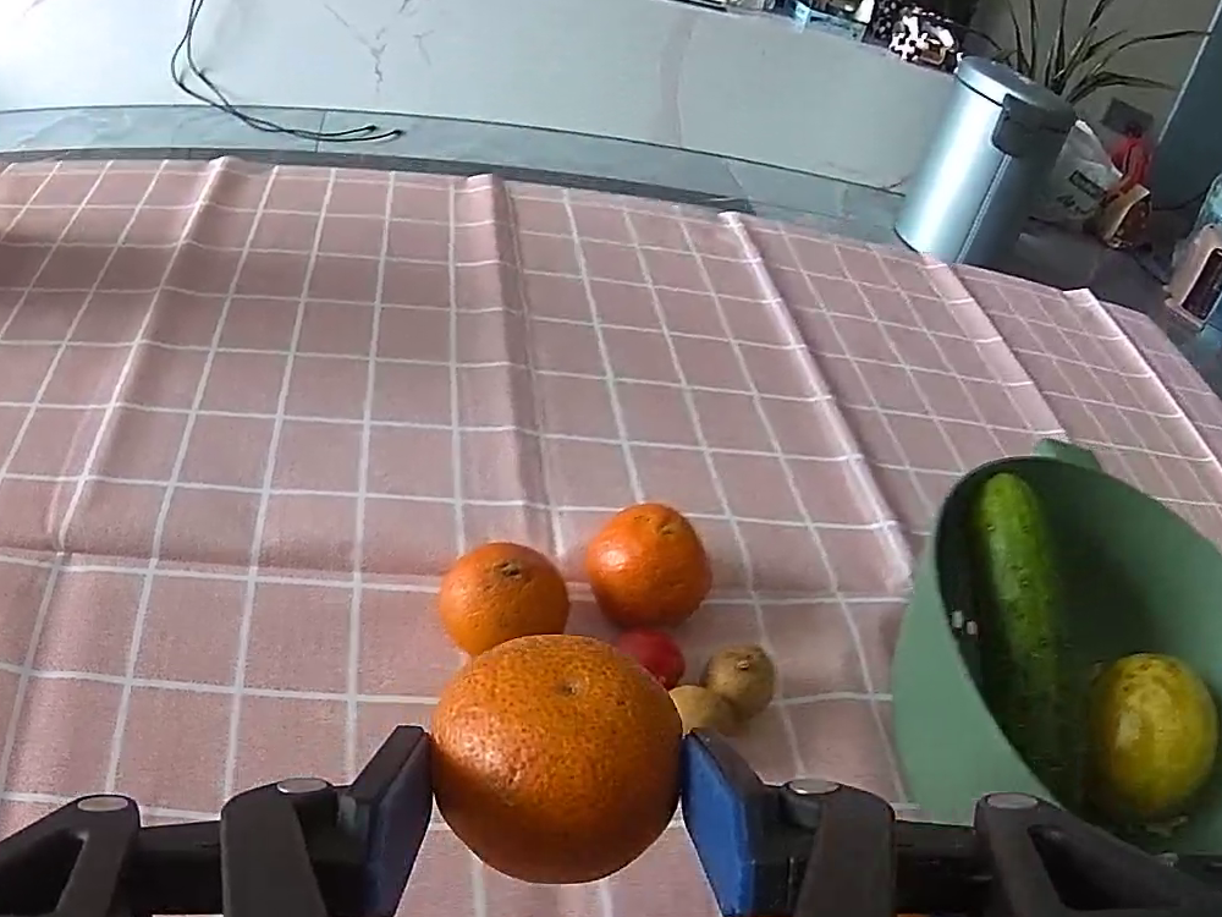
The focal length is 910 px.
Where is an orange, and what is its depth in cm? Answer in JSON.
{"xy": [557, 743], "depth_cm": 13.4}
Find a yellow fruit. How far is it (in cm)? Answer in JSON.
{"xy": [1155, 721], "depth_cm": 28.3}
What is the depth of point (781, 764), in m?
0.306
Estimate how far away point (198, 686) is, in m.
0.280
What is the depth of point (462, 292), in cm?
46.5
